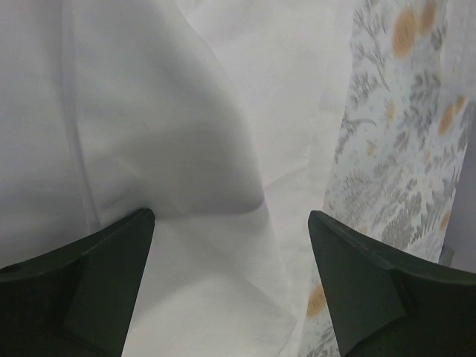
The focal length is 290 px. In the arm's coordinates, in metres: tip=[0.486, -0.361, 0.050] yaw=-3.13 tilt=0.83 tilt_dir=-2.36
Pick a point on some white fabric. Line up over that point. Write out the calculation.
White fabric: pixel (124, 117)
Spot straight below the gripper: (204, 202)
Gap right in the image ≈ -0.039 m
Gap up in the image ≈ 0.050 m
Image right, in the arm's axes = (cos(yaw), sin(yaw)) = (cos(-3.13), sin(-3.13)) = (-1.000, -0.012)
Image up, in the arm's axes = (-sin(yaw), cos(yaw)) = (0.012, -1.000)
Move = gap right · image right + gap up · image up = -0.039 · (-1.000, -0.012) + 0.050 · (0.012, -1.000) = (0.040, -0.050) m
Goal = tip + move = (0.486, -0.361) + (0.040, -0.050) = (0.526, -0.411) m
Length of the move = √(0.040² + (-0.050)²) = 0.064 m
Lined up to begin with (within 0.02 m)? 0.064 ≥ 0.02, so no
